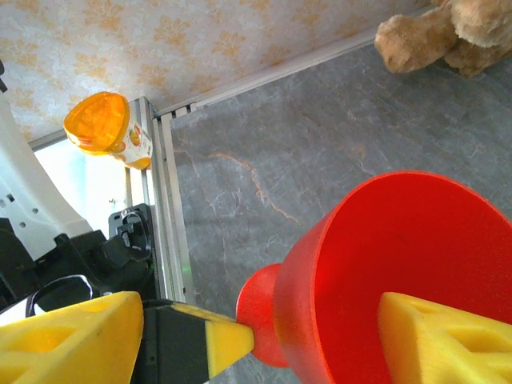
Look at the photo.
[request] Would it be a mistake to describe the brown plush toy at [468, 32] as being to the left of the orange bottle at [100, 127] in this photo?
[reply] yes
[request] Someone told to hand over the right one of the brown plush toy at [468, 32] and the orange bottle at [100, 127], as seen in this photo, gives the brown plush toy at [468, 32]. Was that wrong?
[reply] no
